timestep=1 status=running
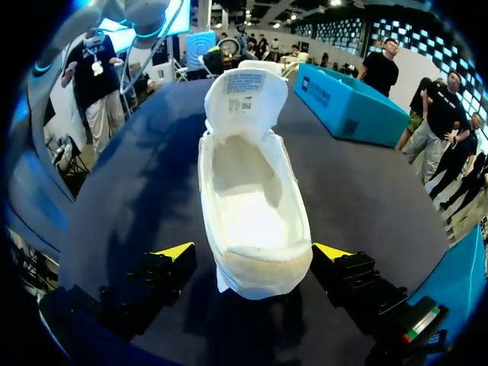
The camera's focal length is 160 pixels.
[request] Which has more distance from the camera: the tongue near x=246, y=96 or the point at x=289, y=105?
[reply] The point at x=289, y=105.
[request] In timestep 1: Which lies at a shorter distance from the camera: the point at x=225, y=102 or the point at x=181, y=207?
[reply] The point at x=225, y=102.
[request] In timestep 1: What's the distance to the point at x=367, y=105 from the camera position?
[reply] ~28.3 cm.
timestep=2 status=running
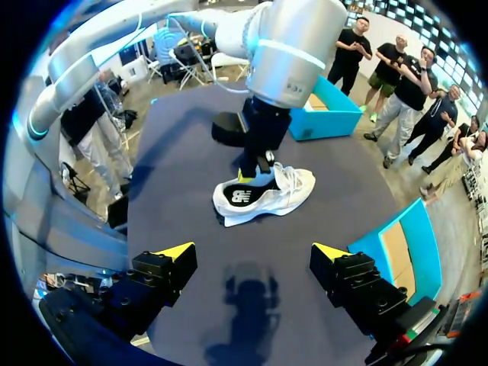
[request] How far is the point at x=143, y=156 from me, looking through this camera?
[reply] ~52.8 cm.
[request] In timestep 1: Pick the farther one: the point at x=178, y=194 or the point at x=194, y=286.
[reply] The point at x=178, y=194.
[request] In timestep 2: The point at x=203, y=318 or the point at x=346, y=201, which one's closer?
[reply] The point at x=203, y=318.
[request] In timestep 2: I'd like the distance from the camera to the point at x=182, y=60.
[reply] ~176.3 cm.
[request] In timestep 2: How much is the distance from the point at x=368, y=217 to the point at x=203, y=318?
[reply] ~58.4 cm.
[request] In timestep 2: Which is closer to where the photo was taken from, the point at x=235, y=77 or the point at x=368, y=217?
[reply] The point at x=368, y=217.
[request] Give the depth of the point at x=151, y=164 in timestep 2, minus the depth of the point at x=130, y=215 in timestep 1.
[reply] 31.1 cm.
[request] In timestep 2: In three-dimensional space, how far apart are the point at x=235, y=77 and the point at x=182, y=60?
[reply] ~103.2 cm.
